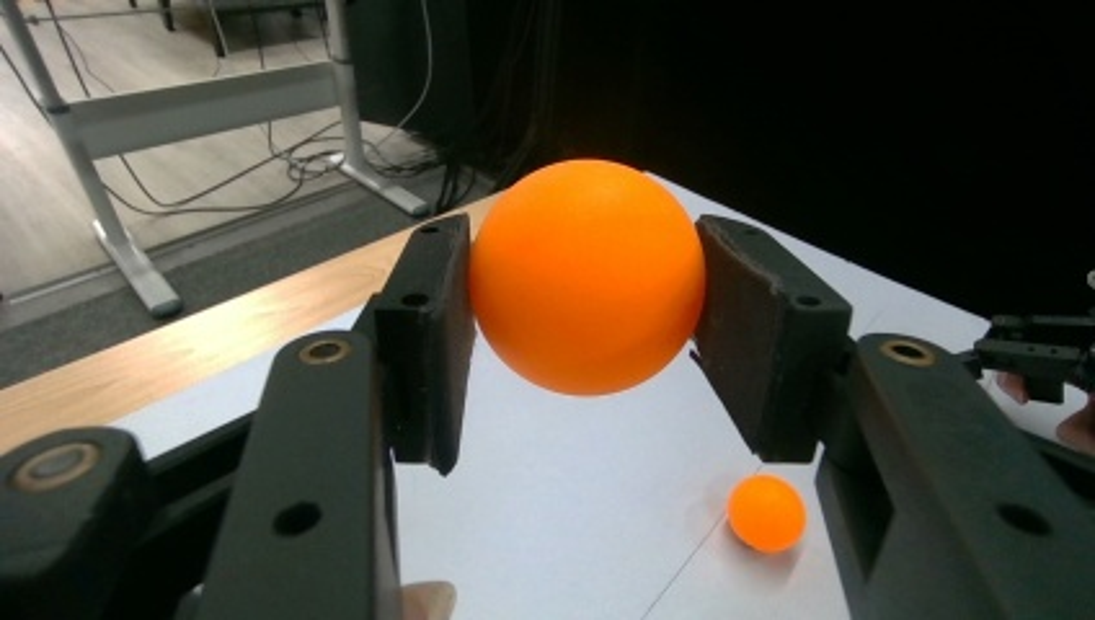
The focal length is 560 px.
Width-wise, the orange ball near (765, 510) comes in at 39 millimeters.
The camera is separated from the orange ball near (765, 510) by 293 millimeters.
